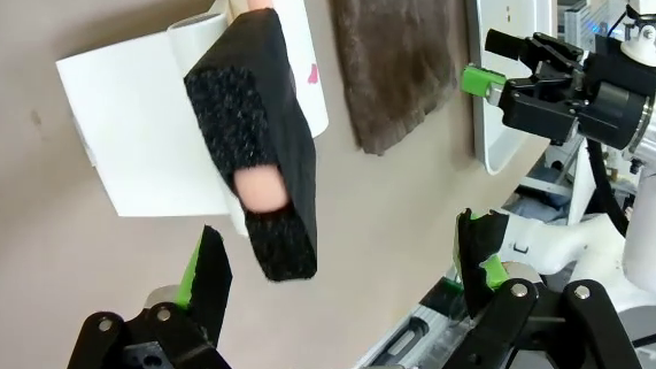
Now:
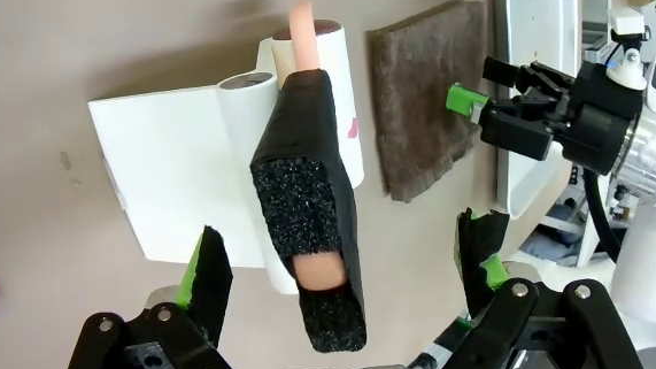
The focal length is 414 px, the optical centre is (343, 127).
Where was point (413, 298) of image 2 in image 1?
[394, 254]
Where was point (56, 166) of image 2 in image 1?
[27, 126]
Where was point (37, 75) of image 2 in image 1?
[6, 39]
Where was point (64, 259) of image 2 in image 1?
[39, 219]
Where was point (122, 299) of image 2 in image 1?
[97, 258]
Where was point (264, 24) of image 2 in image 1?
out of view
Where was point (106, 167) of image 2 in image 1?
[75, 124]
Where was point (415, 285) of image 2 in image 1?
[395, 241]
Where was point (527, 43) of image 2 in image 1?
out of view
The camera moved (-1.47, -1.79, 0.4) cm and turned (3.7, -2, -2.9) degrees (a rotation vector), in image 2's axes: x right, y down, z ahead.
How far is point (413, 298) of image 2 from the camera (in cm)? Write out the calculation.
Match in image 1: (394, 254)
Lens distortion: too large to triangulate
Depth ≈ 46.6 cm
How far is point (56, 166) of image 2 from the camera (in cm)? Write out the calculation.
Match in image 1: (27, 126)
Lens distortion: too large to triangulate
Depth ≈ 18.5 cm
